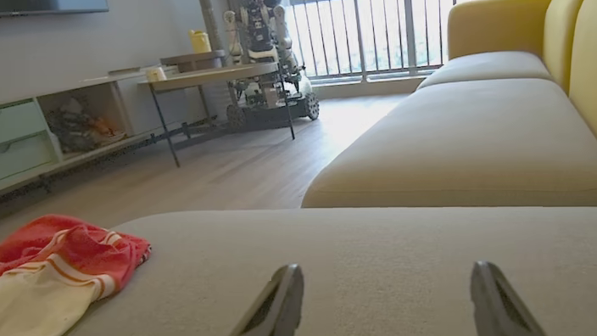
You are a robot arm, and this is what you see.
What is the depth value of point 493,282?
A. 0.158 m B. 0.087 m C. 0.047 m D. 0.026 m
B
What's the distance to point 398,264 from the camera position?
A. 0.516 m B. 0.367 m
B
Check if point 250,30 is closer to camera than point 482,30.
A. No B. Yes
A
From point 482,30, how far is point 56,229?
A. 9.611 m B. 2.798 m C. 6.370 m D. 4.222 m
B
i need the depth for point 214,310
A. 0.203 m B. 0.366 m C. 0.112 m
B
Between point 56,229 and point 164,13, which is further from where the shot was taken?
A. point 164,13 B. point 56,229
A
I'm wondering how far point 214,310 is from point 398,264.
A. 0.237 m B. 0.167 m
B
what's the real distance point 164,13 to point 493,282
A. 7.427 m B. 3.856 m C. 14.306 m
B
